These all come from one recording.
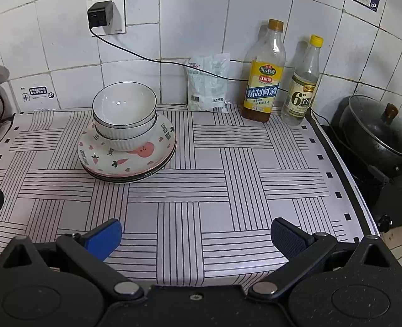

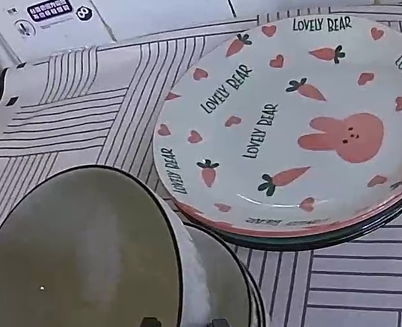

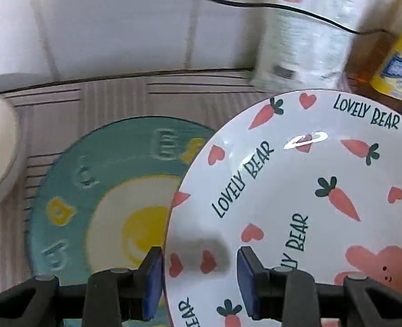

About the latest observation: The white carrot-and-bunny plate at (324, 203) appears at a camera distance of 0.198 meters.
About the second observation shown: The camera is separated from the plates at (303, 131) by 0.312 meters.
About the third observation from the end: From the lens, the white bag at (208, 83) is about 0.531 meters away.
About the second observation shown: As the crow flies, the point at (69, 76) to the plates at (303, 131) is 0.313 meters.
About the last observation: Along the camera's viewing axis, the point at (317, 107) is 0.198 meters out.
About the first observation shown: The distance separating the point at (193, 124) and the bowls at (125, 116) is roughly 0.201 meters.
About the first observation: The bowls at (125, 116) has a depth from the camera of 0.397 meters.
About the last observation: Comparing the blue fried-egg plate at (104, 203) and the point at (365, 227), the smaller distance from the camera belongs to the point at (365, 227).
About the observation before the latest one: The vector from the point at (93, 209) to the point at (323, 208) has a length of 0.149 meters.
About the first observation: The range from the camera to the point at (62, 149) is 0.475 meters.
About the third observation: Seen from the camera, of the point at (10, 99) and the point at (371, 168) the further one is the point at (10, 99).
